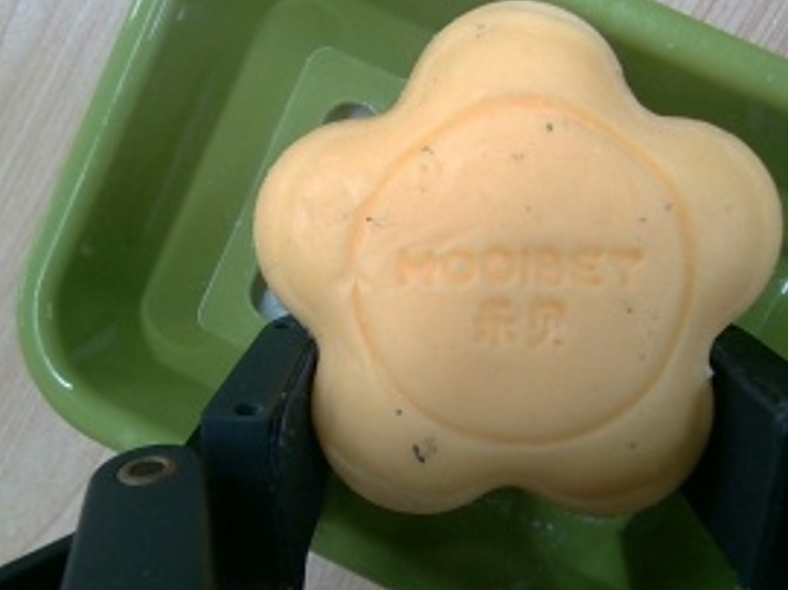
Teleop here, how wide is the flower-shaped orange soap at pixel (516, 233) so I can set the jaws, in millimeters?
55 mm
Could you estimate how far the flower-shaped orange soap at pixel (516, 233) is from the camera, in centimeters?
6.1 cm
